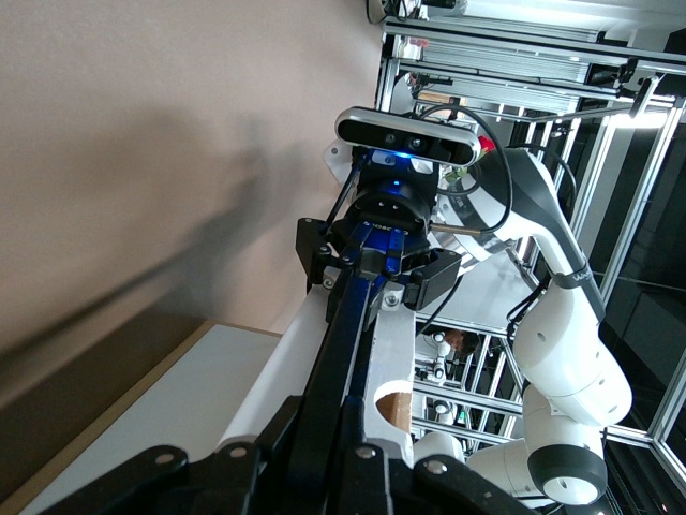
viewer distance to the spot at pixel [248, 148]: 44.4 cm
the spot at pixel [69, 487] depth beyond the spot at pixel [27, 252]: 4.4 cm
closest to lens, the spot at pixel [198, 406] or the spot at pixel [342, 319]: the spot at pixel [342, 319]
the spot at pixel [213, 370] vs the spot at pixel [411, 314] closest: the spot at pixel [411, 314]
